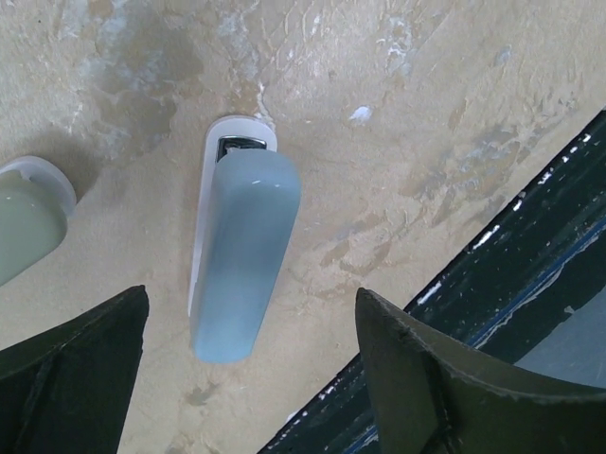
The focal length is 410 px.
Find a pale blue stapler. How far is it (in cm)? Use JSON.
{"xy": [245, 246], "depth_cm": 13.8}
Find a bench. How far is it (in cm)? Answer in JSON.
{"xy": [434, 113], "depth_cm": 18.9}
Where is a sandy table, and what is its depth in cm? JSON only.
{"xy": [396, 123], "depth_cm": 18.6}
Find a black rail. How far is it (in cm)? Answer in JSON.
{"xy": [528, 246], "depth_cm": 24.1}
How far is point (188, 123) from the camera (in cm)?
16.6
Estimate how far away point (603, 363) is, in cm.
31.7
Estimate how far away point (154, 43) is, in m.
0.149
